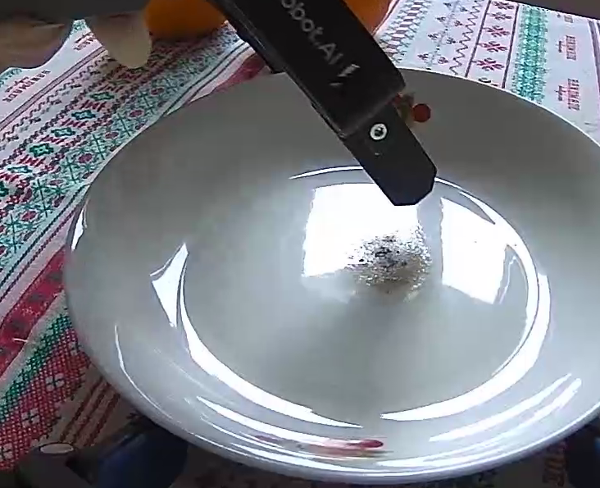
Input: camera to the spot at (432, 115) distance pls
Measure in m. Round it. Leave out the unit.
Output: 0.21
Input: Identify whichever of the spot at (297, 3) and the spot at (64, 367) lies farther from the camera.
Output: spot at (64, 367)
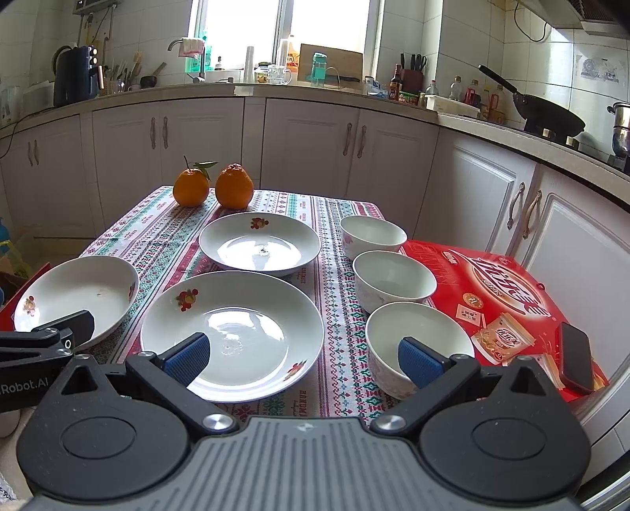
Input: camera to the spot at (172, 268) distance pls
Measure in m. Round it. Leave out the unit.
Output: 0.39
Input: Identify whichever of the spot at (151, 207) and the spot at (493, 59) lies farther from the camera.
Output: spot at (493, 59)
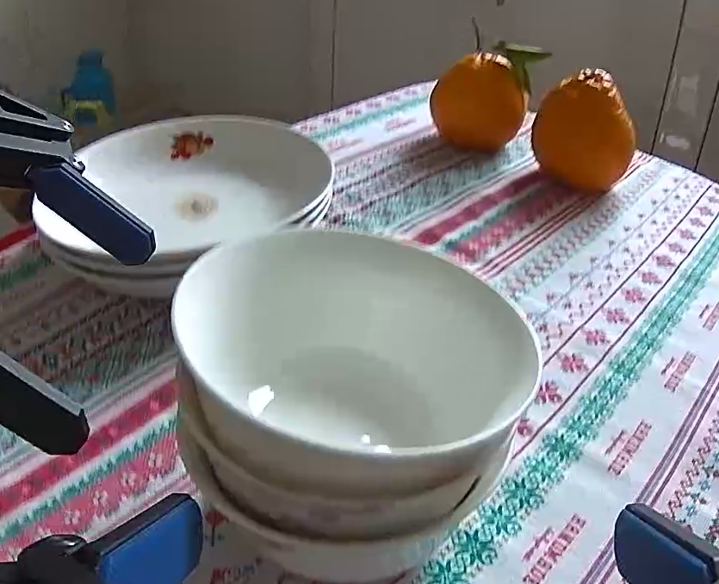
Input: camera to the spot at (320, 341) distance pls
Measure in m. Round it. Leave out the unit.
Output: 0.23
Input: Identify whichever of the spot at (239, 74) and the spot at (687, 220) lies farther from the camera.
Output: spot at (239, 74)
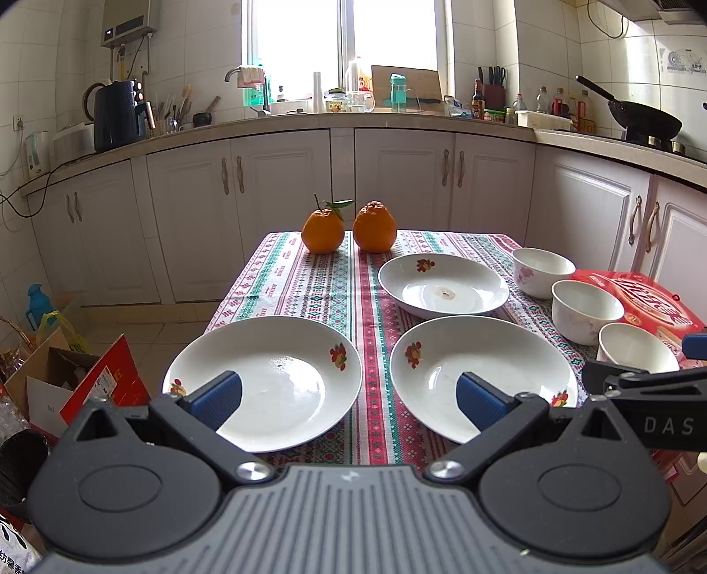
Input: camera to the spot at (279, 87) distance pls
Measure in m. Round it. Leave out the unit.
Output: 1.43
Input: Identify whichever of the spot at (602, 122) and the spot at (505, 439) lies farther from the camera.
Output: spot at (602, 122)
